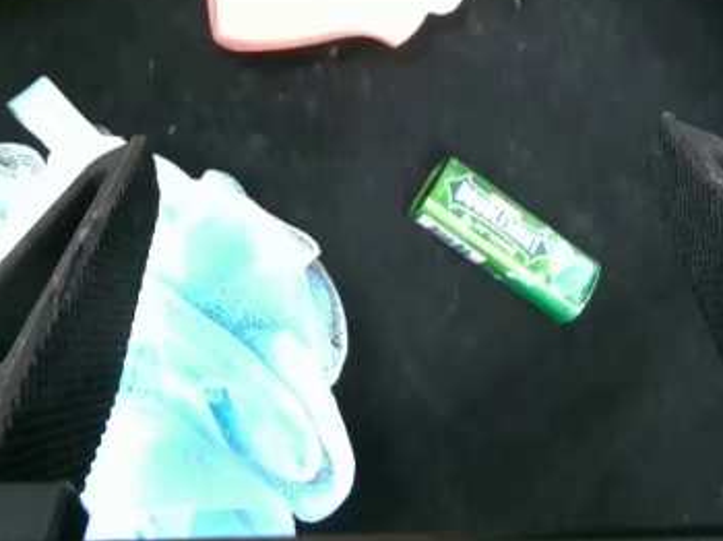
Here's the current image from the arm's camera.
The physical length of the green gum pack comes to roughly 8.4 cm.
The distance between the lens and the green gum pack is 27.2 cm.
For the green gum pack, the width is 3.0 cm.
